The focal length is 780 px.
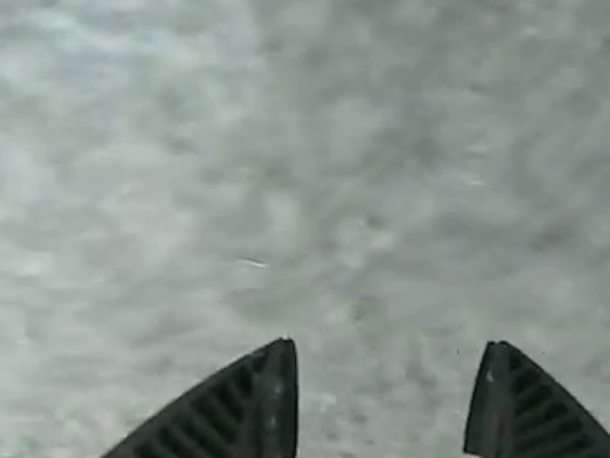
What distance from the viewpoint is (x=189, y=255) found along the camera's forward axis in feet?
0.533

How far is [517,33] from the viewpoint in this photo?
142 mm

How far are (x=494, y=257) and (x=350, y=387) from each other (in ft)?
0.140

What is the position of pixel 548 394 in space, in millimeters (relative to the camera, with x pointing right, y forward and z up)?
(37, 116, -25)

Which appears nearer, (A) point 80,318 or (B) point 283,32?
(B) point 283,32

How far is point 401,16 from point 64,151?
70 mm

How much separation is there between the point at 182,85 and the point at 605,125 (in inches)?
3.18

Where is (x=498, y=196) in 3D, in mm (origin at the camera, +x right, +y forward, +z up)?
(38, 153, 6)

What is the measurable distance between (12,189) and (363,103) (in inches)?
2.82

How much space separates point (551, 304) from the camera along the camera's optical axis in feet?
0.523

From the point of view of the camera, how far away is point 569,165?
0.489 feet

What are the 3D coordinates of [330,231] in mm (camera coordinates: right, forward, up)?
(5, 158, -1)

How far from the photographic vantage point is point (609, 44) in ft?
0.462

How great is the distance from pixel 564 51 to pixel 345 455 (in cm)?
9.9

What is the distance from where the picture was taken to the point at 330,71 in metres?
0.147

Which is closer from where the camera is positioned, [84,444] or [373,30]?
[373,30]

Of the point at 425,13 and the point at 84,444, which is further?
the point at 84,444

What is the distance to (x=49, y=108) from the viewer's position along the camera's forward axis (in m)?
0.154

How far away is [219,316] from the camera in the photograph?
0.167 m

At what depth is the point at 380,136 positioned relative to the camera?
15.0 cm
